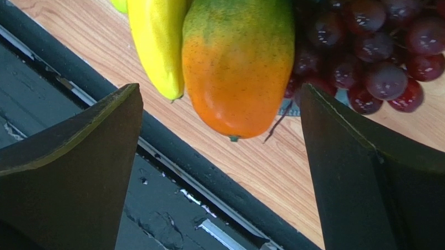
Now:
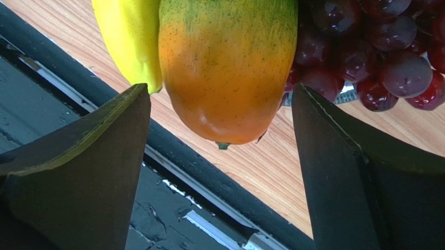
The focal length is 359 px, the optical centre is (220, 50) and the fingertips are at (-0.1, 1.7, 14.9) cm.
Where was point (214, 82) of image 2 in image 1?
[226, 82]
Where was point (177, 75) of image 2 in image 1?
[197, 79]
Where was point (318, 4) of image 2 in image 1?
[310, 24]
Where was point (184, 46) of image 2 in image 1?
[203, 55]
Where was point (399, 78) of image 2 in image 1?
[380, 83]
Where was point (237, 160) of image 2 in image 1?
[248, 170]
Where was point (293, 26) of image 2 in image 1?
[290, 41]
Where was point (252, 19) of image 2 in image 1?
[255, 34]
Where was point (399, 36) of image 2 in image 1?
[379, 49]
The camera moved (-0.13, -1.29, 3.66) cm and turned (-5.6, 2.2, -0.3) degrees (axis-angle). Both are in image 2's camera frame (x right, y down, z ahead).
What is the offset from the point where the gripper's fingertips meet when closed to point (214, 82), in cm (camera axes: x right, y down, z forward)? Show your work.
Same point in image 1: (226, 82)
Lens distortion: small
Without the rotation = (226, 82) rotated by (5.6, -2.2, 0.3) degrees = (212, 47)
Parallax in y = 47 − 82 = -35 px
Pixels from centre = 47 − 50 = -3 px
Depth = (focal length × move down − pixels from centre × move ahead) ÷ parallax = (359 × (-1.29) − (-3) × 3.66) ÷ (-35) = (-463.11 − (-10.98)) ÷ (-35) = -452.13 ÷ (-35) = 12.9 cm
Right of the camera = (x − centre x) × depth ÷ focal length = (214 − 220) × 12.9 ÷ 359 = -0.2 cm
Down from the camera = (y − centre y) × depth ÷ focal length = (82 − 50) × 12.9 ÷ 359 = 1.1 cm
From the fingertips = (right, down, depth) − fingertips = (-0.2, 1.1, 12.9) − (-0.1, 1.7, 14.9) = (-0.1, -0.6, -2.0) cm
If I closed now, would that point be between the fingertips? no
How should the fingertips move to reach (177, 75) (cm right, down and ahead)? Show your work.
Same point in image 1: (197, 79)
Lens distortion: small
Without the rotation = (197, 79) rotated by (5.6, -2.2, 0.3) degrees = (183, 44)
Parallax in y = 44 − 75 = -31 px
Pixels from centre = 44 − 50 = -6 px
Depth = (focal length × move down − pixels from centre × move ahead) ÷ parallax = (359 × (-1.29) − (-6) × 3.66) ÷ (-31) = (-463.11 − (-21.96)) ÷ (-31) = -441.15 ÷ (-31) = 14.2 cm
Right of the camera = (x − centre x) × depth ÷ focal length = (177 − 220) × 14.2 ÷ 359 = -1.7 cm
Down from the camera = (y − centre y) × depth ÷ focal length = (75 − 50) × 14.2 ÷ 359 = 1.0 cm
From the fingertips = (right, down, depth) − fingertips = (-1.7, 1.0, 14.2) − (-0.1, 1.7, 14.9) = (-1.6, -0.7, -0.7) cm
If I closed now, would that point be between the fingertips? maybe
